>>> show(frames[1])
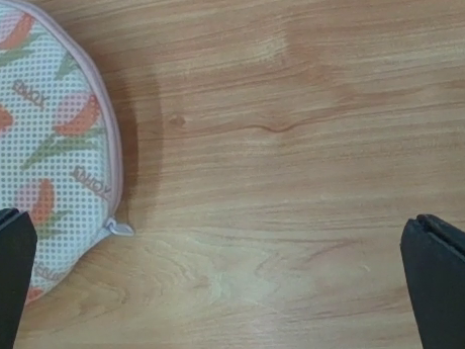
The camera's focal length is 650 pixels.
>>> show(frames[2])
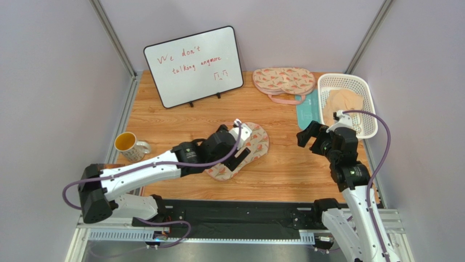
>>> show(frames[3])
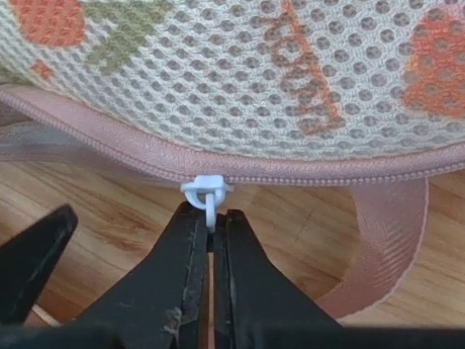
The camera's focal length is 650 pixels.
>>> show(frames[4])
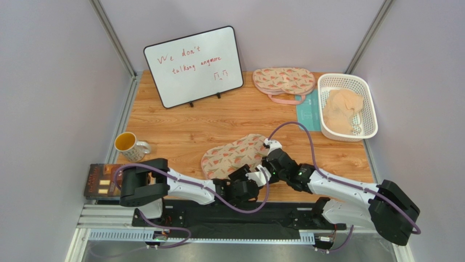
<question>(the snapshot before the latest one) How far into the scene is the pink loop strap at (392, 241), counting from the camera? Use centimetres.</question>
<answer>Maybe 16.1 centimetres.</answer>
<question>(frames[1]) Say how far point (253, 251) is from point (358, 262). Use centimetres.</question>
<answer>That's roughly 5.5 centimetres.</answer>
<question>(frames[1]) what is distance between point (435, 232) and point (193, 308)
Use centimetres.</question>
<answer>24.0 centimetres or so.</answer>
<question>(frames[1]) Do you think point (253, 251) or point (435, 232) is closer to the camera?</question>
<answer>Point (435, 232) is nearer the lens.</answer>
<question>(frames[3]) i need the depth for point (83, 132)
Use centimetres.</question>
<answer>Estimated at 14.1 centimetres.</answer>
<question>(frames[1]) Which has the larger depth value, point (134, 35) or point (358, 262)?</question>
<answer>Point (134, 35), I'd say.</answer>
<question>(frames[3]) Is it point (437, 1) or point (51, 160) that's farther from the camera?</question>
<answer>Point (51, 160).</answer>
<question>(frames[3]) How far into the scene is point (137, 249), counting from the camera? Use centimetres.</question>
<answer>The camera is 19.1 centimetres from point (137, 249).</answer>
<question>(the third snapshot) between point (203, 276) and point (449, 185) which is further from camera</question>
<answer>Point (449, 185).</answer>
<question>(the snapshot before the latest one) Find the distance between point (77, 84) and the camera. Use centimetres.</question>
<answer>Somewhere near 13.4 centimetres.</answer>
